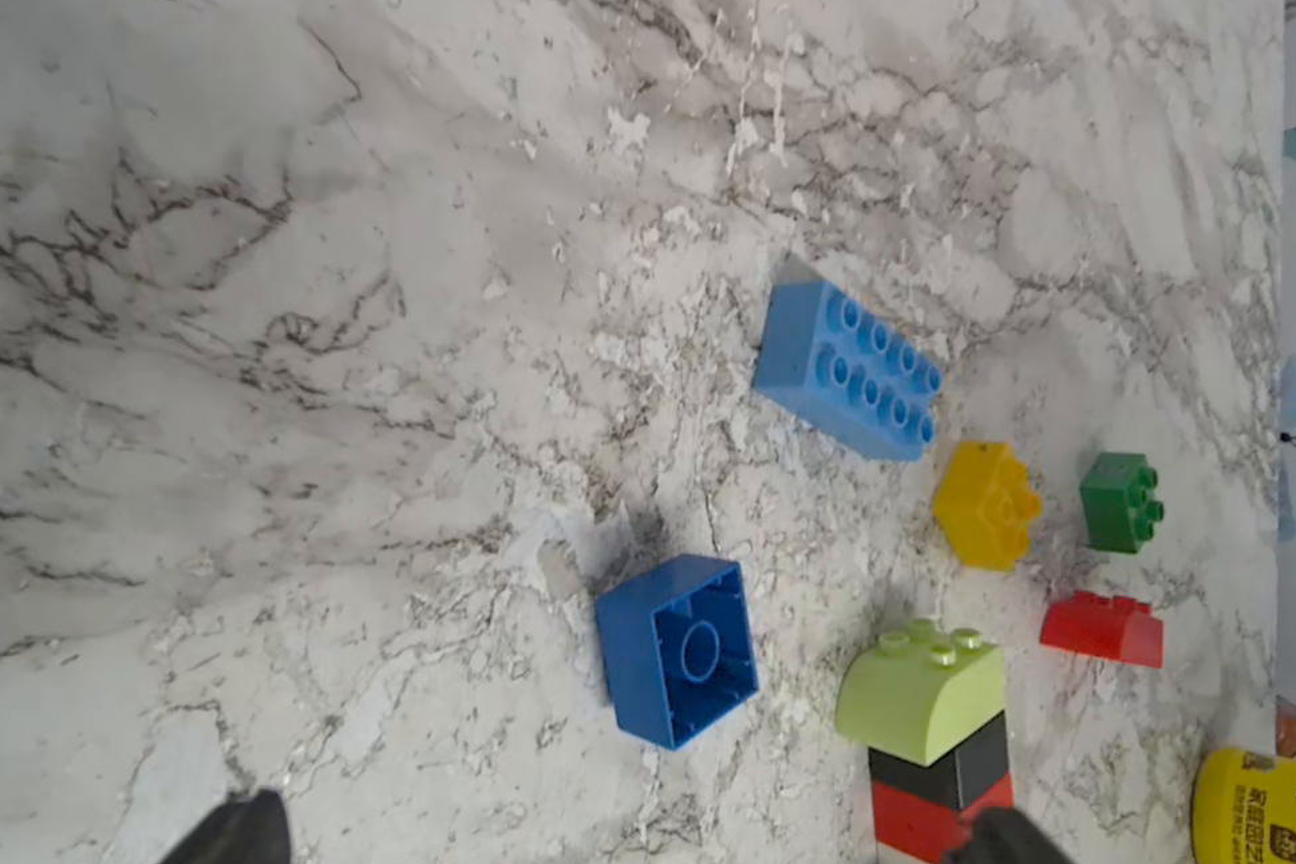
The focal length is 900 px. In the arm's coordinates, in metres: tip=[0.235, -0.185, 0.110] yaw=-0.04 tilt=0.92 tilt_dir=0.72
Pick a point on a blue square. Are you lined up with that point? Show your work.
Blue square: pixel (672, 623)
Spot straight below the gripper: (239, 667)
Gap right in the picture ≈ 0.095 m
Gap up in the picture ≈ -0.002 m
Picture right, in the arm's axes = (cos(yaw), sin(yaw)) = (cos(-0.04), sin(-0.04)) = (0.999, -0.040)
Picture up, in the arm's axes = (-sin(yaw), cos(yaw)) = (0.040, 0.999)
Move = gap right * picture right + gap up * picture up = 0.095 * (0.999, -0.040) + (-0.002) * (0.040, 0.999) = (0.095, -0.006) m
Target = tip + move = (0.235, -0.185) + (0.095, -0.006) = (0.330, -0.191) m
Length of the move = sqrt(0.095^2 + (-0.006)^2) = 0.095 m
Lined up (within 0.02 m)? 0.095 >= 0.02, so no
